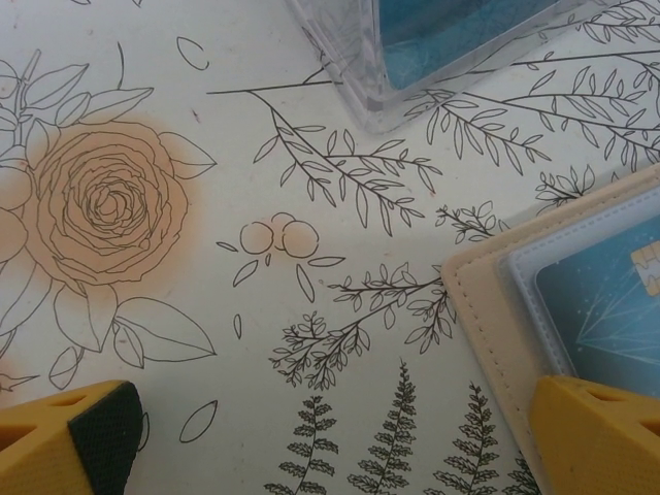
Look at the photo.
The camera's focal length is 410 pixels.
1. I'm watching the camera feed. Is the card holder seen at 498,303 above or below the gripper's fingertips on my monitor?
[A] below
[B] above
[B]
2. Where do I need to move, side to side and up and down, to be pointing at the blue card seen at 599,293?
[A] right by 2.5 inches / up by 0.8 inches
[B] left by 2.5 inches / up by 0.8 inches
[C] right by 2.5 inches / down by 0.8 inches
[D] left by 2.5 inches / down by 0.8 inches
[A]
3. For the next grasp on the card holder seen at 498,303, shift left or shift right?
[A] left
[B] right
[B]
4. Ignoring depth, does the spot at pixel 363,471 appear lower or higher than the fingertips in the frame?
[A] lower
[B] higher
[A]
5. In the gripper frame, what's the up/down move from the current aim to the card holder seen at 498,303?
Up by 0.6 inches
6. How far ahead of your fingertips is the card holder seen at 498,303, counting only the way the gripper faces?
0.6 inches
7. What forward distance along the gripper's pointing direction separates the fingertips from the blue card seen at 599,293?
0.5 inches
